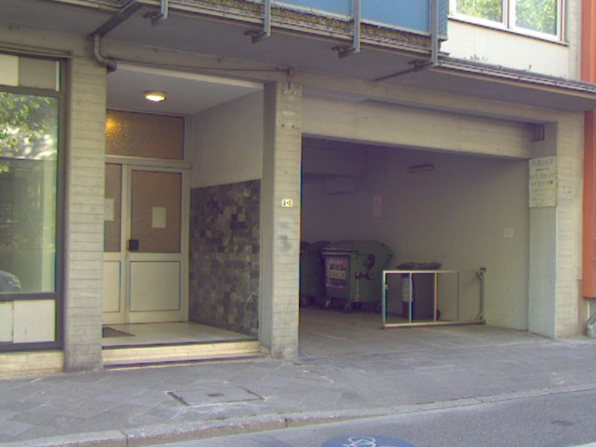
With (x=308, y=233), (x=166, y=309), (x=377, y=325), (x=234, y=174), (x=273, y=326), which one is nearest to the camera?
(x=273, y=326)

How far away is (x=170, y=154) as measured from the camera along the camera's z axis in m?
11.4

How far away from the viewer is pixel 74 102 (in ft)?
26.6

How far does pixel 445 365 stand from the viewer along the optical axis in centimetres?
920

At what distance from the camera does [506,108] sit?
38.4ft

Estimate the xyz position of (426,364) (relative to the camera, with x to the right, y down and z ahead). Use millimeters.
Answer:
(1570, 1664, 9245)

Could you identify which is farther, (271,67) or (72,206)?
(271,67)

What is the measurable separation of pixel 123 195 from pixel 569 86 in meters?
6.66

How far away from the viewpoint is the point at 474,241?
13.9 meters

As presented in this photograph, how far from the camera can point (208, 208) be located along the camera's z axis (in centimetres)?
1071

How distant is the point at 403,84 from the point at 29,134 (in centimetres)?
504

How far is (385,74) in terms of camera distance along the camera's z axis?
10211mm

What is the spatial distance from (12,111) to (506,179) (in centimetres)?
821

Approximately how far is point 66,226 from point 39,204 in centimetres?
74

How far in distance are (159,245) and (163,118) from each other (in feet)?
6.12

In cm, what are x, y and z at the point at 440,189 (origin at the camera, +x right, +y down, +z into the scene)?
(273, -63, 1463)

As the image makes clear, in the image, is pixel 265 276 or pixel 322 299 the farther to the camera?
pixel 322 299

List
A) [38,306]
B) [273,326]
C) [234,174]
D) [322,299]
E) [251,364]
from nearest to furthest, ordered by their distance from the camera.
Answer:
[38,306]
[251,364]
[273,326]
[234,174]
[322,299]

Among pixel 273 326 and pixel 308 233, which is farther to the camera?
pixel 308 233

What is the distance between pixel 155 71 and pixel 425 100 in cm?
404

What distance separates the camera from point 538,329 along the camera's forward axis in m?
12.3

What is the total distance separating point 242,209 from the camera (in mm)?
9933

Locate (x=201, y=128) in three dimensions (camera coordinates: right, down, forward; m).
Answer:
(-1.43, -1.34, 11.05)
